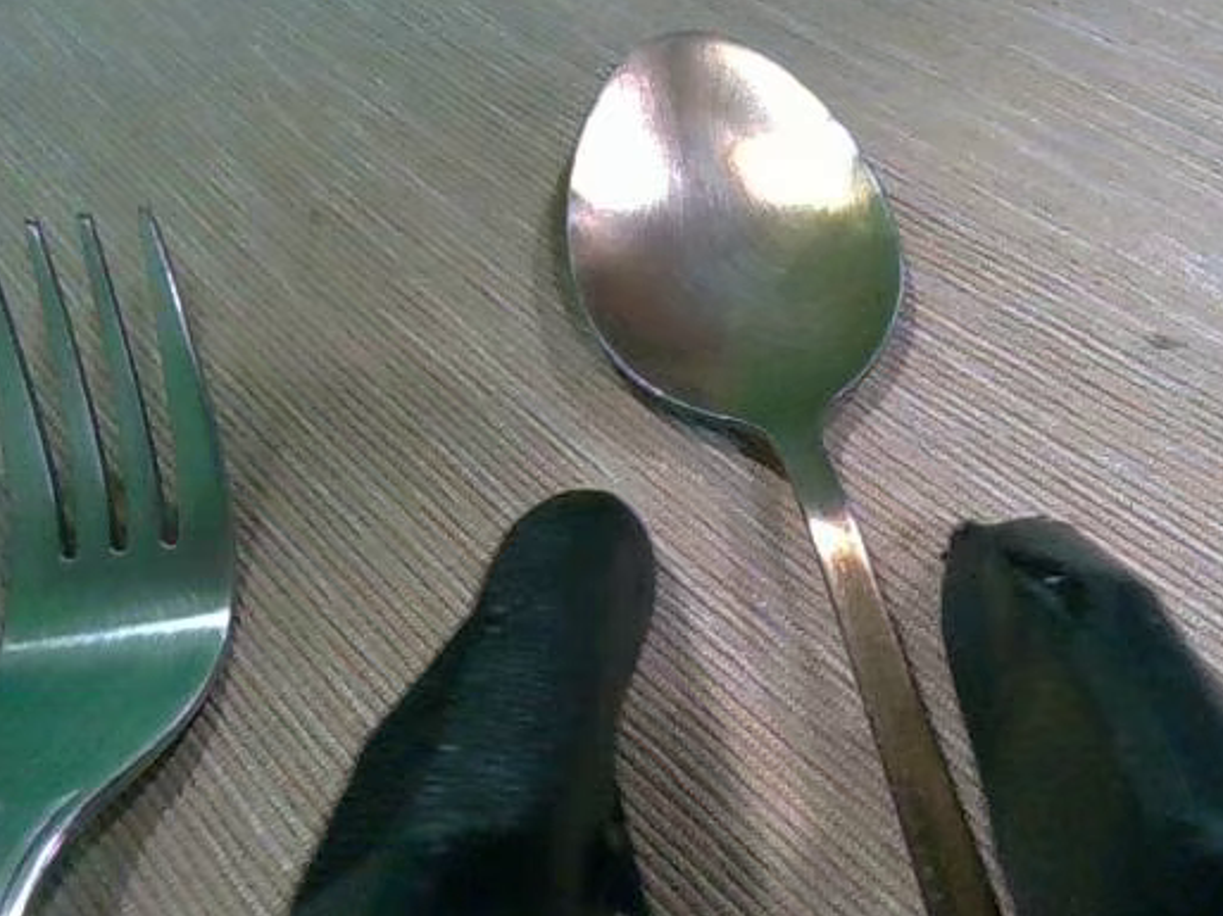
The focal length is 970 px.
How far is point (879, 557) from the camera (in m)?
0.11
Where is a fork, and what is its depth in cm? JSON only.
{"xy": [93, 584], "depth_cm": 11.3}
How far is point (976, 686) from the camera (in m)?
0.09
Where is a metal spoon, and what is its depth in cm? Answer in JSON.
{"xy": [734, 224], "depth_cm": 12.6}
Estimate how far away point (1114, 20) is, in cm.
16.1
